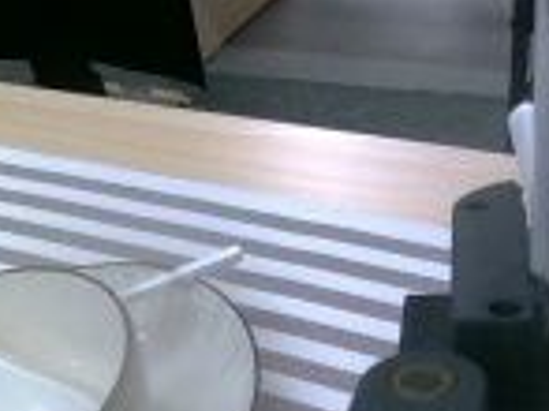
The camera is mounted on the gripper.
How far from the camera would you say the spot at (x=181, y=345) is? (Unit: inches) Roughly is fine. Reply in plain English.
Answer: The range from the camera to the spot at (x=181, y=345) is 16 inches.
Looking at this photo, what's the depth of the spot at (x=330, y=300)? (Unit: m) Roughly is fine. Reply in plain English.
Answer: The spot at (x=330, y=300) appears at a camera distance of 0.42 metres.
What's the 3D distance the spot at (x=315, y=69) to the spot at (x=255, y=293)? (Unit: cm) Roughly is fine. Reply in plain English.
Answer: The actual distance between the spot at (x=315, y=69) and the spot at (x=255, y=293) is close to 158 centimetres.
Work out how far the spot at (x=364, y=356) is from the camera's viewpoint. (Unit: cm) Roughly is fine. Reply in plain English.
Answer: The distance between the lens and the spot at (x=364, y=356) is 38 centimetres.
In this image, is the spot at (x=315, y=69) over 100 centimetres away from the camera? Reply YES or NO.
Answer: YES
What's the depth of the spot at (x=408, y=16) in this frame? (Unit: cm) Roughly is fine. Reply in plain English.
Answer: From where the picture was taken, the spot at (x=408, y=16) is about 208 centimetres away.
